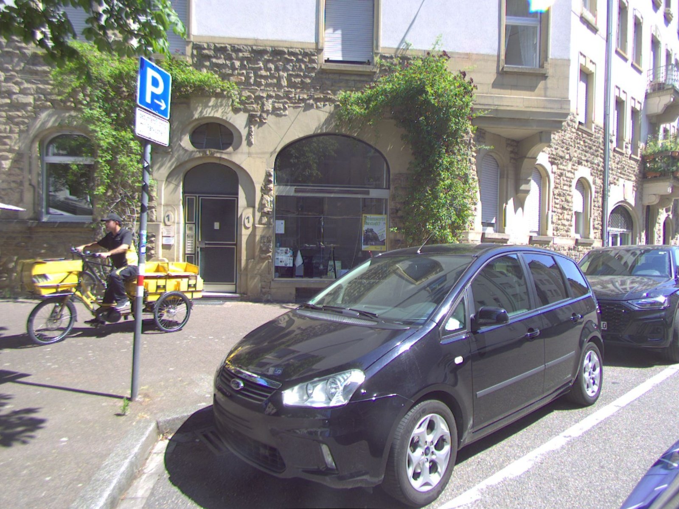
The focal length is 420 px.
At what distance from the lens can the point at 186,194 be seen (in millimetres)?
9762

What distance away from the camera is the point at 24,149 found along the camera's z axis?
30.2ft

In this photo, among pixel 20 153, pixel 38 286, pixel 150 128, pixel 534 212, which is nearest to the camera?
pixel 150 128

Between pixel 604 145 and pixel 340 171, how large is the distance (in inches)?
382

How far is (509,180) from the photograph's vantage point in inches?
451

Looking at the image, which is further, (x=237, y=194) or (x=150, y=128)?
(x=237, y=194)

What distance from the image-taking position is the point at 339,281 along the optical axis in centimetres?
405

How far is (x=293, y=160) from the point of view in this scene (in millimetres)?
14726

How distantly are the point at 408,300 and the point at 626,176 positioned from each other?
16482 millimetres

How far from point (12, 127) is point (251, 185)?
5323 mm

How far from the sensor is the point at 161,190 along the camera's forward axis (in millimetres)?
9534

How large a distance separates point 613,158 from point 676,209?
28.3 feet

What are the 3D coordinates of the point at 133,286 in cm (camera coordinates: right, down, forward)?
(-306, 46, 622)

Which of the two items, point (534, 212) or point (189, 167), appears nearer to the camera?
point (189, 167)

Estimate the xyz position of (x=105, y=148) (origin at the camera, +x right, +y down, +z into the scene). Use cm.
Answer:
(-523, -228, 934)

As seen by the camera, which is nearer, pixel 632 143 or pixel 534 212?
pixel 534 212

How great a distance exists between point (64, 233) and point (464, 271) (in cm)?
936

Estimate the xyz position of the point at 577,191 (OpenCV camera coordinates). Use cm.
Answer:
(797, -203, 1420)

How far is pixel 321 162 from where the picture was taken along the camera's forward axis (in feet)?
48.7

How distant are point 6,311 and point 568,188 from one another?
49.2 ft

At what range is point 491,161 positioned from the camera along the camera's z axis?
36.9ft

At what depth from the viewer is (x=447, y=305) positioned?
5.28m

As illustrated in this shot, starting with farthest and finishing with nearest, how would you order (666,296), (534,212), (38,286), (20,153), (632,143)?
1. (632,143)
2. (534,212)
3. (20,153)
4. (666,296)
5. (38,286)
